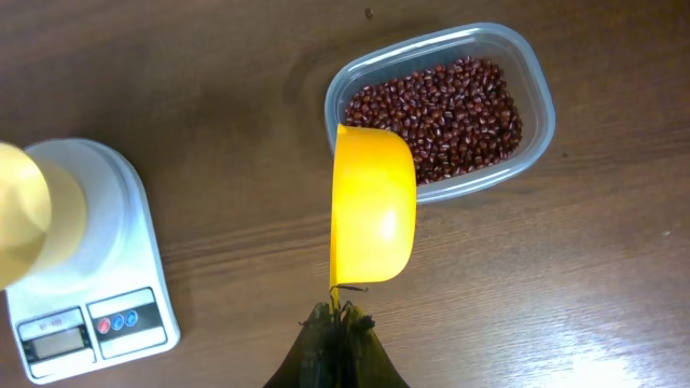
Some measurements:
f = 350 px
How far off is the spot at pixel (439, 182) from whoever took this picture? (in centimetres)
approx. 25.7 centimetres
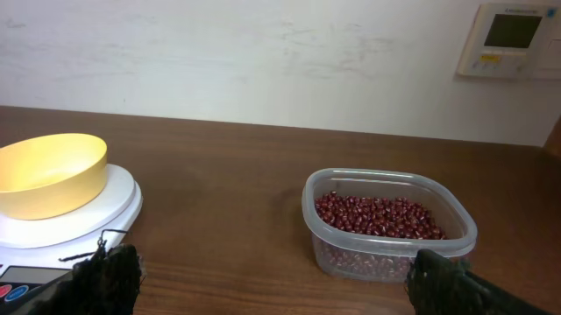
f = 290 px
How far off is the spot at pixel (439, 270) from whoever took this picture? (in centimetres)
approx. 8.0 centimetres
